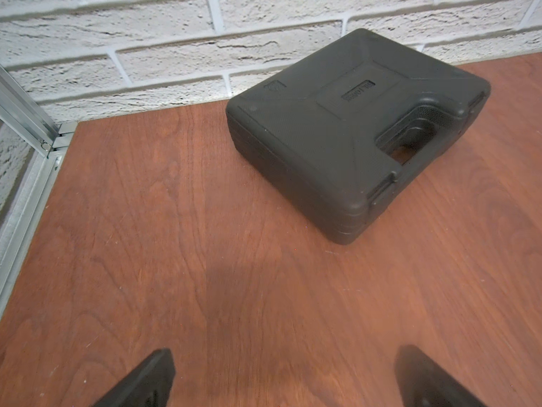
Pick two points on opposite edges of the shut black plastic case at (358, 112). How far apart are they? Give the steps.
Physical size ≈ 18.7 cm
Endpoints: (305, 57), (419, 175)
Size in pixels = √((419 − 305)² + (175 − 57)²) = 164 px
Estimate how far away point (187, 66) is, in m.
0.37
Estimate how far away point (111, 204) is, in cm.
28.2
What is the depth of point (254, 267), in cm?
23.3
